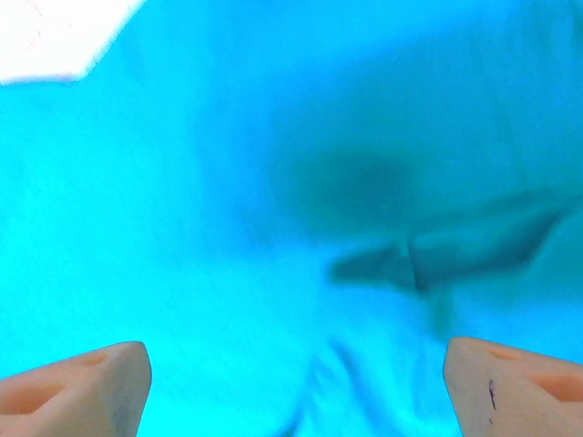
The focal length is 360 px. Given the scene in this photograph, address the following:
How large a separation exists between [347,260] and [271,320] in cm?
4.4

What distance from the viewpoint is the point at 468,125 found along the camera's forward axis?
155mm

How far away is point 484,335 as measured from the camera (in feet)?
0.488

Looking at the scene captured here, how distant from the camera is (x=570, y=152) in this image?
0.481ft

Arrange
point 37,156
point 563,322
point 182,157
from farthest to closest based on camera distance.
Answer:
point 37,156
point 182,157
point 563,322

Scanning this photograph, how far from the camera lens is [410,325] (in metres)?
0.154

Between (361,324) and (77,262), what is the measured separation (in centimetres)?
15.6

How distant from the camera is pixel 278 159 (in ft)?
0.563

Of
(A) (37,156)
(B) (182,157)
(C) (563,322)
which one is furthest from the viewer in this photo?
(A) (37,156)

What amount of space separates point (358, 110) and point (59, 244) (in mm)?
179

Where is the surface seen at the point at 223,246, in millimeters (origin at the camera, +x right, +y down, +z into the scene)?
(-33, 14, 176)

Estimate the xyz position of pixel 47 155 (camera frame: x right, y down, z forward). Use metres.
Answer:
(-0.143, -0.037, 0.212)

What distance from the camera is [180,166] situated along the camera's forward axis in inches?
7.38

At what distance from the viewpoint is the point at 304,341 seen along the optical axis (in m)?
0.164

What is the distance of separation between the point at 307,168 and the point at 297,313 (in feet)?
0.218

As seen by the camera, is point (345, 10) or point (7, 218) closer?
point (345, 10)

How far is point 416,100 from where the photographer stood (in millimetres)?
159

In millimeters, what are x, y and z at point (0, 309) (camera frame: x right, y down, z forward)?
(-170, 53, 210)

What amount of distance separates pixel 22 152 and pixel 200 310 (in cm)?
15.0

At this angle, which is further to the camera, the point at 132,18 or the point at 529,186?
the point at 132,18

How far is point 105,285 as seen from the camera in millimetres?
193

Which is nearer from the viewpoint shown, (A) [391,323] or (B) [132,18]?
(A) [391,323]

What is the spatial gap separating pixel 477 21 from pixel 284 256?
0.437 ft
